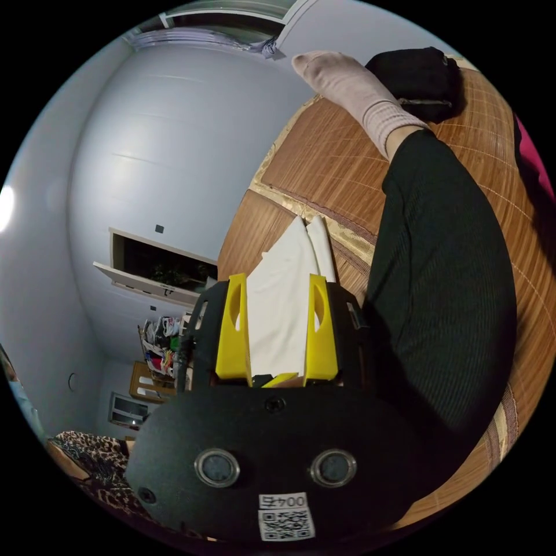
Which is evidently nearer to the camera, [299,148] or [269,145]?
[299,148]

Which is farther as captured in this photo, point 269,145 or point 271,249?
point 269,145

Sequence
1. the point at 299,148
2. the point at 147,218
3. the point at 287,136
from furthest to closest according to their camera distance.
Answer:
the point at 147,218
the point at 287,136
the point at 299,148

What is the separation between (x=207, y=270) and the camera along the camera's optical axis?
450.4cm

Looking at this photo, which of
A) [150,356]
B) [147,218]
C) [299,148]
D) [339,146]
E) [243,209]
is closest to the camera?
[339,146]

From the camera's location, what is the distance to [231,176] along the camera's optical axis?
1868 mm

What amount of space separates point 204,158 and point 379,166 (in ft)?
7.49

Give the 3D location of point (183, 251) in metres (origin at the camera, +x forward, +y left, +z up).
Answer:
(2.449, 1.629, 0.512)

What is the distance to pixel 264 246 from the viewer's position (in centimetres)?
71.0

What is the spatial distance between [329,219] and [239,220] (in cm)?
124.5

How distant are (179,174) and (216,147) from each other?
0.63 metres

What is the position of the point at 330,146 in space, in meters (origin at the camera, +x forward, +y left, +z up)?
(0.439, -0.184, 0.477)

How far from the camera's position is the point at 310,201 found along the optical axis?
1.524ft

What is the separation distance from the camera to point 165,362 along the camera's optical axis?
2.64m

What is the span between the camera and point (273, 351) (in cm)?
40.3

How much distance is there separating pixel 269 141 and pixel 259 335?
2273mm

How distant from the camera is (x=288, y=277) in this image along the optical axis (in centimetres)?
44.4

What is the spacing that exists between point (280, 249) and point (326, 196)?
0.23 meters

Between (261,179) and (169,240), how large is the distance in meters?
1.97

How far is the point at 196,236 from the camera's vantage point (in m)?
2.34

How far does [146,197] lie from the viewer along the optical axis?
68.31 inches

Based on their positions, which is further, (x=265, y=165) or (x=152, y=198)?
(x=152, y=198)

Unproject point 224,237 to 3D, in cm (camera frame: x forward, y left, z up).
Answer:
(245.3, 88.4, 70.5)
